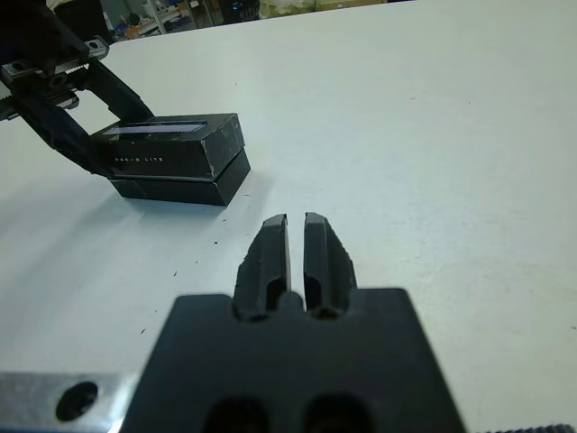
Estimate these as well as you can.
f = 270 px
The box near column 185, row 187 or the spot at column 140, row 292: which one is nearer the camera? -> the spot at column 140, row 292
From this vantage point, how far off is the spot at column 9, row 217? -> 25.1 cm
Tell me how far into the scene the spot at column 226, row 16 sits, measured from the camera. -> 332.6 cm
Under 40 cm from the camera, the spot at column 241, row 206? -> yes
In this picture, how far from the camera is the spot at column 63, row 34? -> 19.2 cm
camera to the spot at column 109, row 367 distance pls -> 13.6 cm
